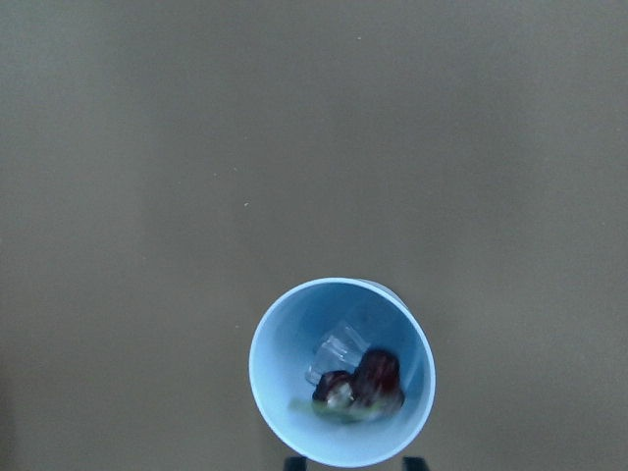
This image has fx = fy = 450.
Q: What distance is the point at (x=55, y=327) from the camera at?
A: 31 cm
Q: Tell me the distance from the viewpoint to the point at (x=43, y=310).
A: 31 cm
Q: So how far away from us is the point at (x=51, y=270) in this picture?
A: 31 cm
Q: How distant is the point at (x=327, y=132) from the point at (x=56, y=453)?
A: 29 cm
Q: Depth estimate for the point at (x=74, y=271), please.
A: 31 cm
Q: Please give distance of the point at (x=74, y=271) from the point at (x=43, y=310).
A: 4 cm
